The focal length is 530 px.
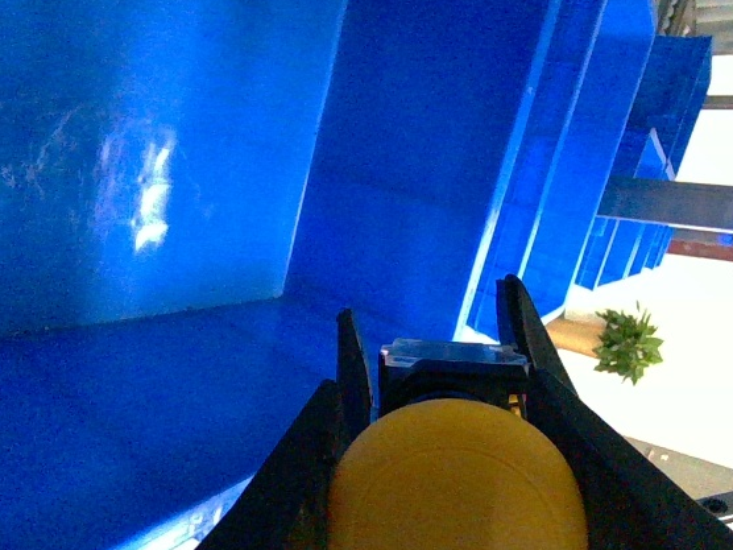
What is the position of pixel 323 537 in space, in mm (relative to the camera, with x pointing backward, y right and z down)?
(-73, -6, 37)

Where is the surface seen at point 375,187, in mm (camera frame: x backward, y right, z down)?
(-446, 7, -74)

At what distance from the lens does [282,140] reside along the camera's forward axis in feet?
1.43

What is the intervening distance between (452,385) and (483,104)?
0.34 metres

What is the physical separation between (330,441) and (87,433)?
21.3cm

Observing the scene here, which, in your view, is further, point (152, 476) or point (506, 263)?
point (506, 263)

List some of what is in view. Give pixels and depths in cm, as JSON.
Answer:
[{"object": "yellow cap", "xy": [456, 492], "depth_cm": 7.2}]

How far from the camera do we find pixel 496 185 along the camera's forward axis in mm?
399

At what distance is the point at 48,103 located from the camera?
0.28m

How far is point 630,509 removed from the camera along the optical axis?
0.209 feet

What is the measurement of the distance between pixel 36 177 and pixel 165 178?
3.21 inches

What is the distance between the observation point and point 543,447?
75 millimetres

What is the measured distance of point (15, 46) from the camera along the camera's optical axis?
26.3 centimetres

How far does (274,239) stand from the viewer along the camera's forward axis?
466 millimetres

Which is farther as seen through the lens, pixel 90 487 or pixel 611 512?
pixel 90 487

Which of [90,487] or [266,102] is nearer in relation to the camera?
[90,487]

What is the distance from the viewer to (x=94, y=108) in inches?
11.96

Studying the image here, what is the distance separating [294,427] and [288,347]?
0.32m
